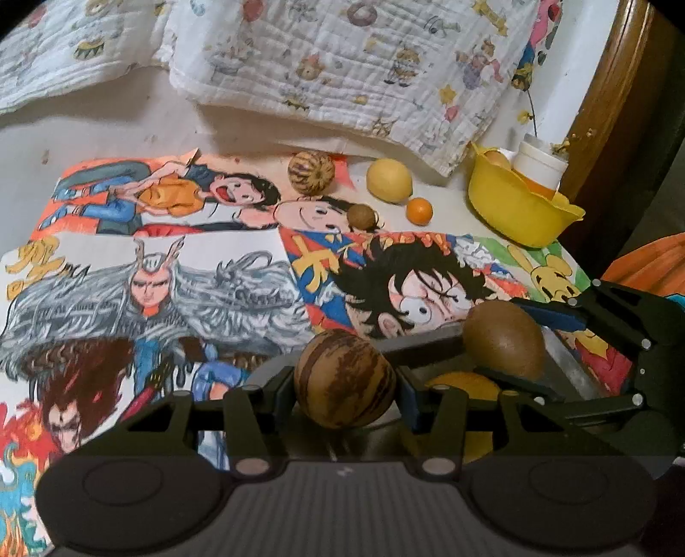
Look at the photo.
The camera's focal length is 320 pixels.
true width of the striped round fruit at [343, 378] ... 4.5 cm
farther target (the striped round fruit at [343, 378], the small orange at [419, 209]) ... the small orange
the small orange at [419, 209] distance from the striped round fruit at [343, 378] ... 28.7 cm
